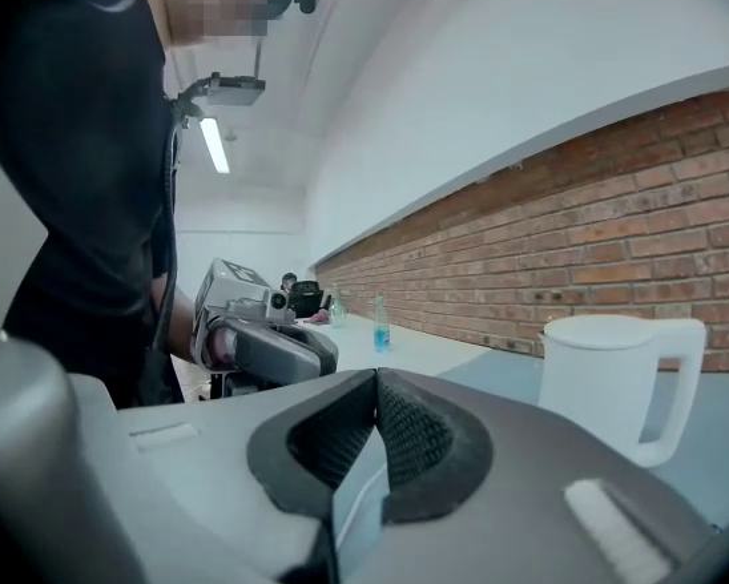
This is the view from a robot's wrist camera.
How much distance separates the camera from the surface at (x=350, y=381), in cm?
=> 10.3
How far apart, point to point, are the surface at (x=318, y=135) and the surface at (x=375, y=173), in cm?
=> 180.8
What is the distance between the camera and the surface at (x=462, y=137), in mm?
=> 567
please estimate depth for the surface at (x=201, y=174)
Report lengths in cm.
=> 276.4
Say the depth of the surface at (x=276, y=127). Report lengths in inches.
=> 77.9
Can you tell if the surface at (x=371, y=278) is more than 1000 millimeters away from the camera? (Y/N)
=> Y
